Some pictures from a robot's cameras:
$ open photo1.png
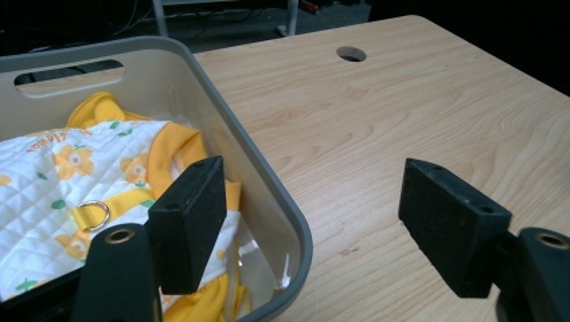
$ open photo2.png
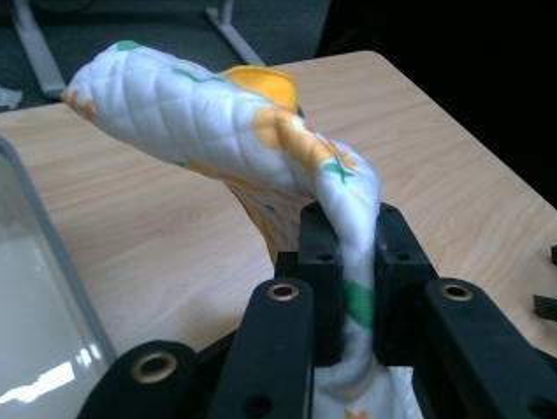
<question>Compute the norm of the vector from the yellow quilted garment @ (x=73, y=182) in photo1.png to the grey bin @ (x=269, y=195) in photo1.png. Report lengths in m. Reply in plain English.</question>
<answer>Best guess: 0.149 m.</answer>
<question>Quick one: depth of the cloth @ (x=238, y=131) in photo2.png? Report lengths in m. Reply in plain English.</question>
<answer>0.100 m, roughly.</answer>
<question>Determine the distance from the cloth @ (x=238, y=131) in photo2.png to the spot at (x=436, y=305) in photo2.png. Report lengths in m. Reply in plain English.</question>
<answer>roughly 0.064 m</answer>
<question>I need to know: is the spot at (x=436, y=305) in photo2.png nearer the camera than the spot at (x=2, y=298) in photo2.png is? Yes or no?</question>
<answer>Yes</answer>
